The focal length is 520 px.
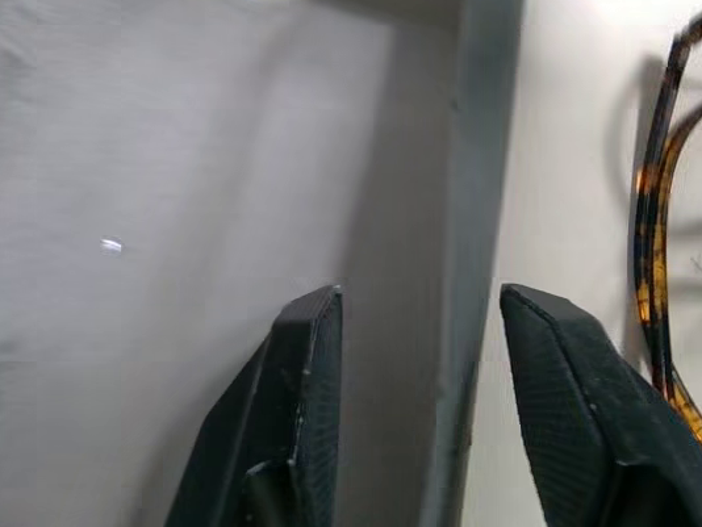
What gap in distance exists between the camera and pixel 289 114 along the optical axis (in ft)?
0.457

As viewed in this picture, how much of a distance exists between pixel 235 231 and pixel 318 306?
0.116ft

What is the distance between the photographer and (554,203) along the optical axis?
13.5cm

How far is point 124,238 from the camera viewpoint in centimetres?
11.9

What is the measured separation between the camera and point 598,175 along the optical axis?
0.140 m

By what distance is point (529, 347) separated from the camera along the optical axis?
0.285 ft

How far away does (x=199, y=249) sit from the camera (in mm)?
120

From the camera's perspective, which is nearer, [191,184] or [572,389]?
[572,389]

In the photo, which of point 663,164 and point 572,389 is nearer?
point 572,389

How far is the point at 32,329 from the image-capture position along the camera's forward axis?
0.347ft

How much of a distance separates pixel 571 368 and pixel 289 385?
38 mm

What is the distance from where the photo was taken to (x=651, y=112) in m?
0.149

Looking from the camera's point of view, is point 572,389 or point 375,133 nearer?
point 572,389

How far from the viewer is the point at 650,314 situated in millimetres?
126

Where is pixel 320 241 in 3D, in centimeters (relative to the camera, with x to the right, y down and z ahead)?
(-0.7, -0.5, 12.2)

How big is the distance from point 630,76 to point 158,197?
14.1 centimetres

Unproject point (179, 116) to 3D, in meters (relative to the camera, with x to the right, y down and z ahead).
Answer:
(-0.045, -0.038, 0.136)

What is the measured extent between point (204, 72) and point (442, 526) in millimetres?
125

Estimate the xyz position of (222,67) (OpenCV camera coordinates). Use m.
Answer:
(-0.036, -0.055, 0.145)

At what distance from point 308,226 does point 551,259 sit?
61mm
